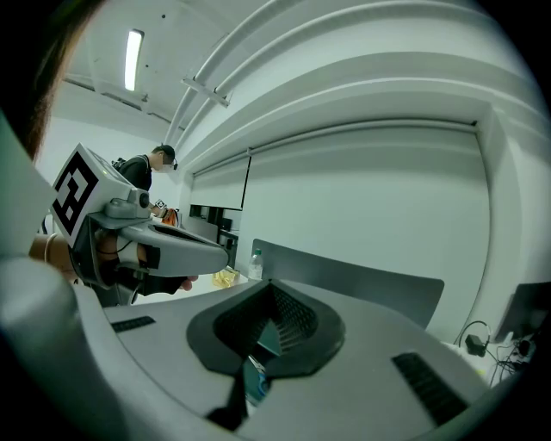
distant one of the surface at [225, 185], the surface at [273, 226]	surface at [225, 185]
closer: the surface at [185, 183] or the surface at [168, 137]	surface at [168, 137]
camera-to-surface at [217, 188] distance (m)	1.62
3D dist the surface at [168, 137] to the surface at [217, 188] (m)	1.07
sensor-to-surface at [201, 117] distance (m)	1.04
camera range to the surface at [256, 111] (m)	0.93
